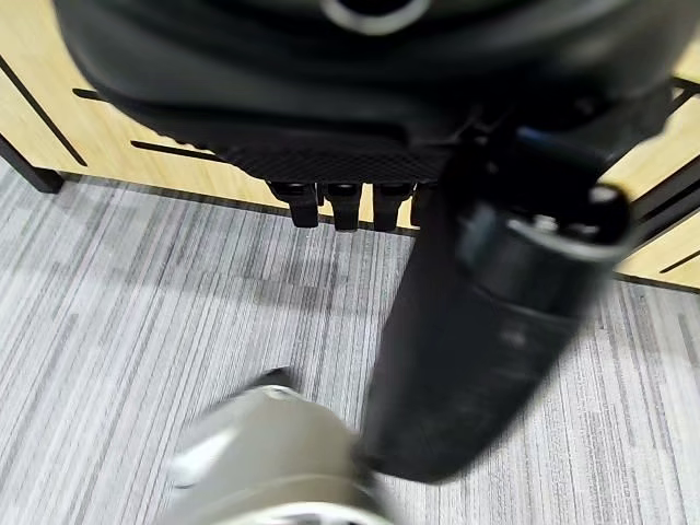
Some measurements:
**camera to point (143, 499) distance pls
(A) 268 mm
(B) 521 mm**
B

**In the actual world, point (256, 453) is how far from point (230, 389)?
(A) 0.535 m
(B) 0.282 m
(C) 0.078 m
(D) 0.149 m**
A

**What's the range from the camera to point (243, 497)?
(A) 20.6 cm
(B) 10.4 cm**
B

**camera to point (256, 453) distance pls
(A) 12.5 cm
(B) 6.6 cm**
A

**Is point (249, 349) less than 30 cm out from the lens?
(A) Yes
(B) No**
B

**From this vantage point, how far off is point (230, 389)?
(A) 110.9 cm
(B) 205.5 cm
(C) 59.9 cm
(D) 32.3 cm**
C

